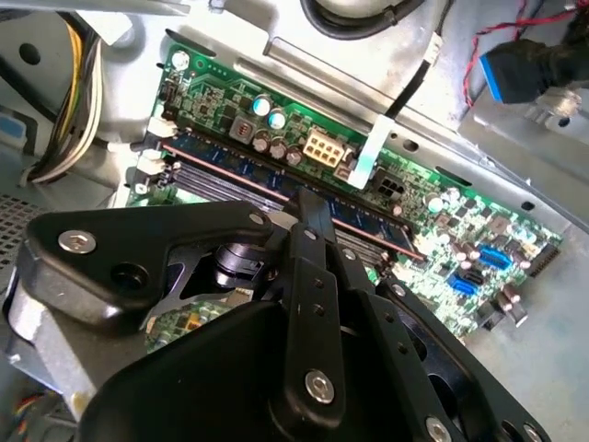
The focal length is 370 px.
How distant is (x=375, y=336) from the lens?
3.27 inches

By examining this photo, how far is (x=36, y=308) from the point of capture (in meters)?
0.066

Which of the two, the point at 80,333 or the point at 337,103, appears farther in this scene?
the point at 337,103

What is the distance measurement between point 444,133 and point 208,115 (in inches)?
5.00

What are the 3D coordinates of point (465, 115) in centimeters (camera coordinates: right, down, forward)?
(9.3, -5.7, 19.5)

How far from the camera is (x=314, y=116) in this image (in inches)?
7.19

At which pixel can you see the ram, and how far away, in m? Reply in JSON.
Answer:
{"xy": [236, 165], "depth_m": 0.168}

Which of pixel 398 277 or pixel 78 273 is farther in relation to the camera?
pixel 398 277

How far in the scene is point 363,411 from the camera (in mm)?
69

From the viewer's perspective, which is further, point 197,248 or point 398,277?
point 398,277

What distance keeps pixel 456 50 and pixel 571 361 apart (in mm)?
173

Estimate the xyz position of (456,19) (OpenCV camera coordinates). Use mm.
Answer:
(76, -94, 168)

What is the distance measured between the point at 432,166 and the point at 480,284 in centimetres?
8.2

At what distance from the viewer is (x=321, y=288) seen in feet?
0.301

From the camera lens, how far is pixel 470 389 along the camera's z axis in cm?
8.8

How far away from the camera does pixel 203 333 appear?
2.83 inches

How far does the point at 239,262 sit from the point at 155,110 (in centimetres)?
10.9

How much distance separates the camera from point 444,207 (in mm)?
207
